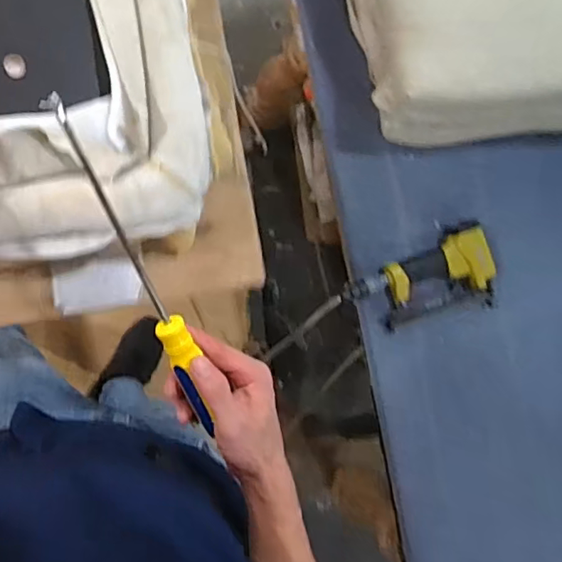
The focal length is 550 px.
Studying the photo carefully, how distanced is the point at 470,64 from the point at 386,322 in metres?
0.410

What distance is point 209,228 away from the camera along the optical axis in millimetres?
643

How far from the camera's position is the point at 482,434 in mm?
1046

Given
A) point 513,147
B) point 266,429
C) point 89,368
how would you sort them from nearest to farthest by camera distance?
point 266,429 → point 513,147 → point 89,368

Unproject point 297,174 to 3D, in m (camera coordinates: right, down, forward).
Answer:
(0.040, -0.333, 1.698)

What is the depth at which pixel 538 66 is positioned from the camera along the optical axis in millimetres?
829

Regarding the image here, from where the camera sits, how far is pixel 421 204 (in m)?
0.999

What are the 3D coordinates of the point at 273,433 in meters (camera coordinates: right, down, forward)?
(-0.012, 0.119, 0.476)

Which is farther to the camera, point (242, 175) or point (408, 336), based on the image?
point (408, 336)

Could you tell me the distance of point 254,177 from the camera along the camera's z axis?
165.0cm

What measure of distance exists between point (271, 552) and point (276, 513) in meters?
0.028

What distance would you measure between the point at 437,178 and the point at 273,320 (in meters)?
0.803

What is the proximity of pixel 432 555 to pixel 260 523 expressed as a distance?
68.2cm

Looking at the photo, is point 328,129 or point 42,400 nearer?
point 42,400

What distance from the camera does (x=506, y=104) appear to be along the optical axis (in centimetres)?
88.0

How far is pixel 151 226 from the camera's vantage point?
1.693 ft

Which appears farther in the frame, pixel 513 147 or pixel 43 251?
pixel 513 147

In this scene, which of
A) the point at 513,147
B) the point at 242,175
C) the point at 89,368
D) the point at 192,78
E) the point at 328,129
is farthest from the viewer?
the point at 89,368

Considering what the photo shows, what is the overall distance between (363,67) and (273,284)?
82.3cm

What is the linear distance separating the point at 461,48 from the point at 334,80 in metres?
0.232

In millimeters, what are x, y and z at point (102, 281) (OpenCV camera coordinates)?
(-204, 0, 602)

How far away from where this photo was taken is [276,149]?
165.8 cm

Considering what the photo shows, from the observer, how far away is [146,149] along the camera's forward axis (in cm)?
52.1
